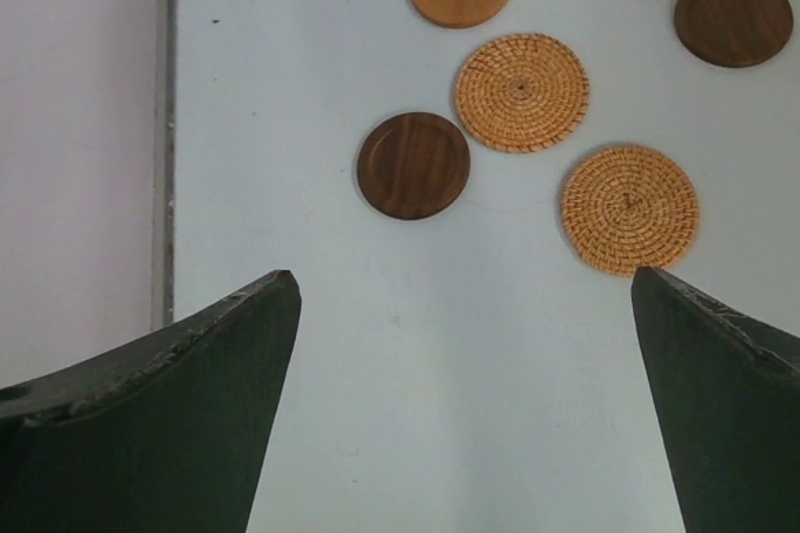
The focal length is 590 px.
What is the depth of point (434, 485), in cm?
38.4
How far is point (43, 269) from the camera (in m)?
0.392
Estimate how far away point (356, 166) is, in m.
0.469
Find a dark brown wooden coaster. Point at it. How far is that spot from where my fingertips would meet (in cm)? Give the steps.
Where the fingertips would meet: at (462, 281), depth ≈ 14.9 cm
Dark brown wooden coaster: at (414, 152), depth ≈ 46.0 cm
Forward = object depth − fingertip depth = 46.0 − 14.9 = 31.1 cm
Right of the fingertips ≈ -4.1 cm
Down from the fingertips ≈ -6.0 cm
Total distance = √(forward² + right² + down²) = √(31.1² + (-4.1)² + (-6.0)²) = 31.9 cm
